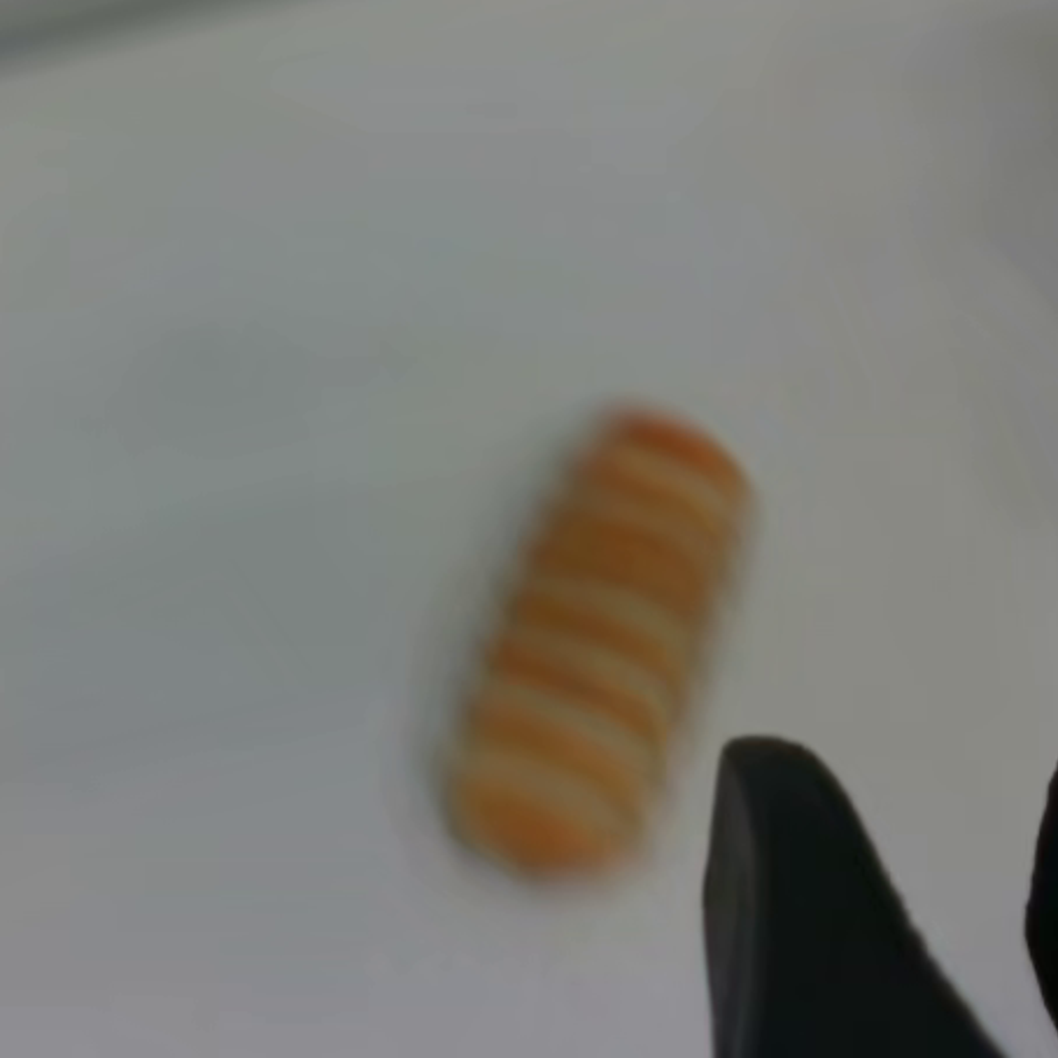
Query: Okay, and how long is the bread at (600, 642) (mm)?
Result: 147mm
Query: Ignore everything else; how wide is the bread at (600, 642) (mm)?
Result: 62mm
